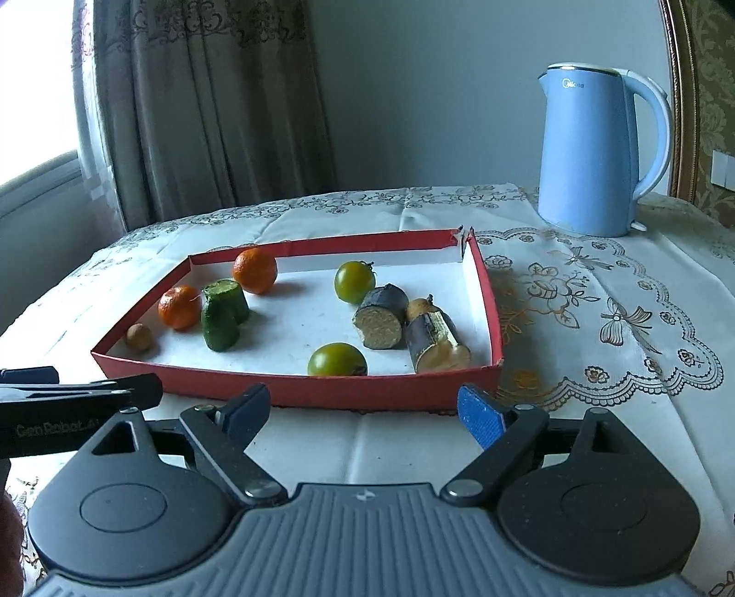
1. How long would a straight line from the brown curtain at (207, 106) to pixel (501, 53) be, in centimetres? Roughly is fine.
91
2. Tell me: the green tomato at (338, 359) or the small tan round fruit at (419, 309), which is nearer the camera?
green tomato
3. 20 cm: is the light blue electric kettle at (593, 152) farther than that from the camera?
Yes.
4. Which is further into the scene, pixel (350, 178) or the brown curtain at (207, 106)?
pixel (350, 178)
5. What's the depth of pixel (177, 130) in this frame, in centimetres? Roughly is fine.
75
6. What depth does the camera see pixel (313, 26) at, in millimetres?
1000
